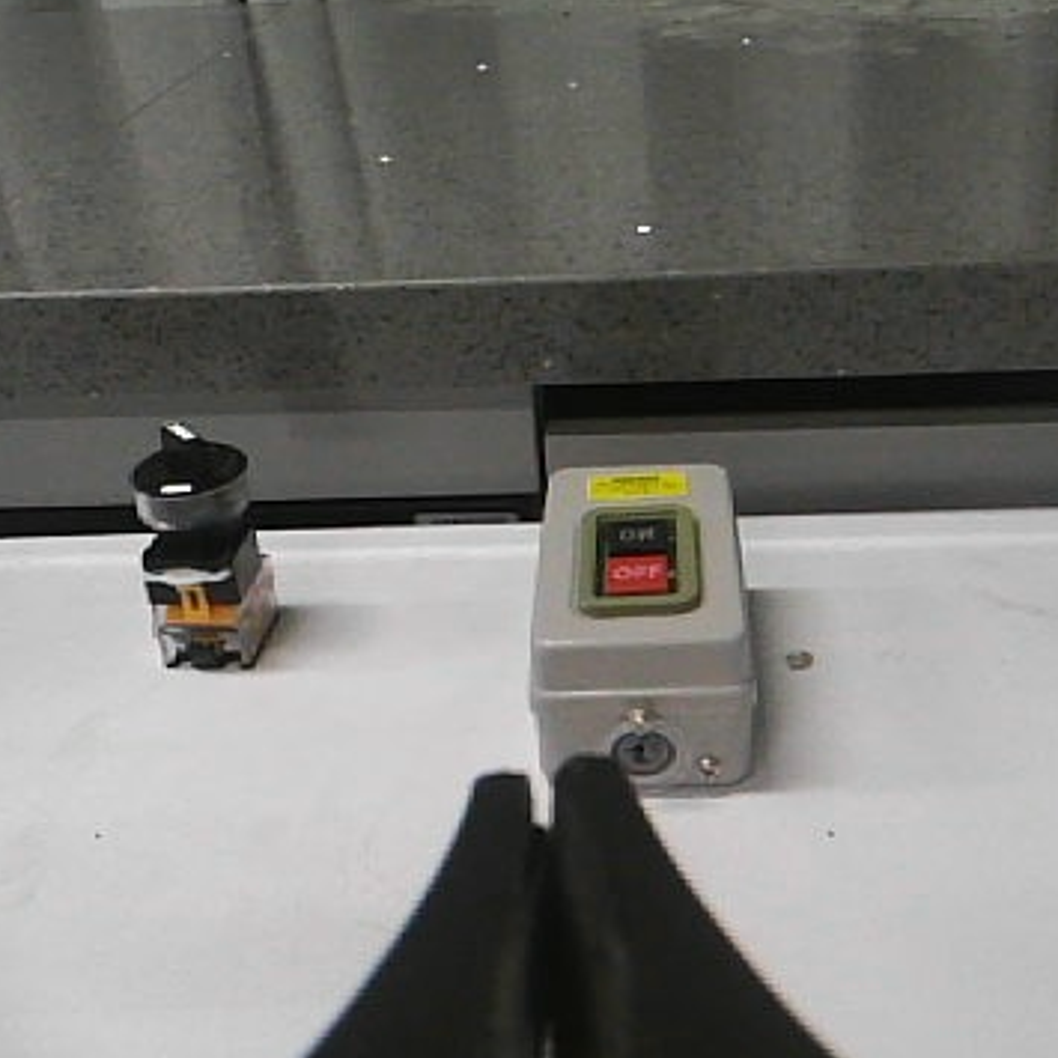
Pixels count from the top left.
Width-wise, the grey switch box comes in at 2 in.
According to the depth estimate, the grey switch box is 15 in from the camera.
